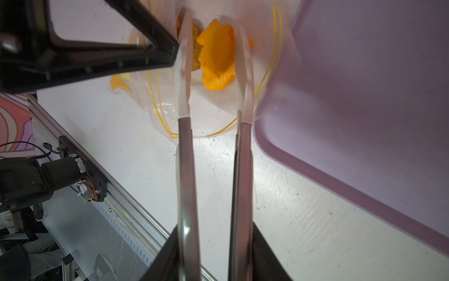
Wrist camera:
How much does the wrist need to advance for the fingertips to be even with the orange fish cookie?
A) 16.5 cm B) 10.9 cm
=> B)
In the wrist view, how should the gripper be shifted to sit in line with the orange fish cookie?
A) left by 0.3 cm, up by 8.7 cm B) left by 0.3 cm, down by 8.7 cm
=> A)
